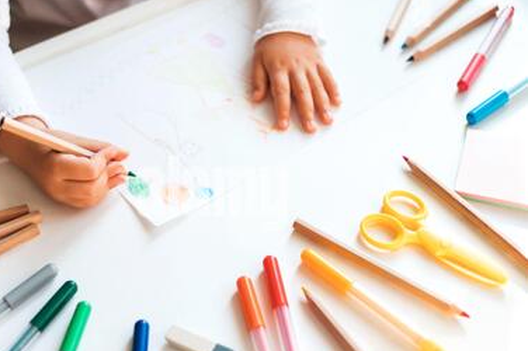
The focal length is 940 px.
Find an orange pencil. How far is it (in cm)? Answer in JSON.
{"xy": [378, 268], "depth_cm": 79.2}
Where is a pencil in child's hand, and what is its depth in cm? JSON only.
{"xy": [42, 138], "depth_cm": 80.7}
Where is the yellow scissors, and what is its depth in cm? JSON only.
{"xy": [424, 237], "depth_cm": 81.3}
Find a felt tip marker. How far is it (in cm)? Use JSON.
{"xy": [287, 333], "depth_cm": 75.3}
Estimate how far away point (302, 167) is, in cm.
88.0
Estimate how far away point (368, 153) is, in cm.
89.2
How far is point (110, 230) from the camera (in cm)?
83.5
